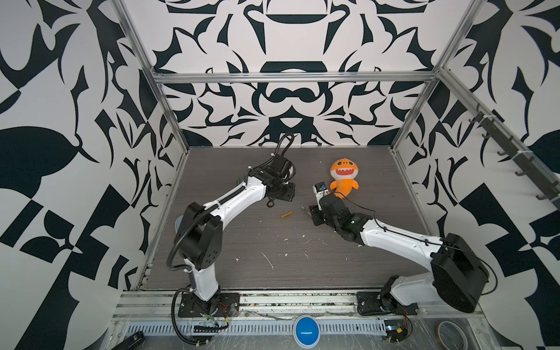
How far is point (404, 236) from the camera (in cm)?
52.0
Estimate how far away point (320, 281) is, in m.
0.805
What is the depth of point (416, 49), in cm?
89.7
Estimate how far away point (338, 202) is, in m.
0.655
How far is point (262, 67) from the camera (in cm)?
95.1
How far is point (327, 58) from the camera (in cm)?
92.0
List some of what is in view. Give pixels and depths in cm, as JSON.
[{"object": "orange shark plush toy", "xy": [343, 171], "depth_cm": 103.0}]
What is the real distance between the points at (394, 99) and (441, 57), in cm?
23.1
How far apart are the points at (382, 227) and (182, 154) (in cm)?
112.4
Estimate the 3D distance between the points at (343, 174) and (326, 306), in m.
0.534
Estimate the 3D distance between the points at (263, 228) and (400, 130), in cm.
89.8
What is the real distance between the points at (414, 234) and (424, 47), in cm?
80.6
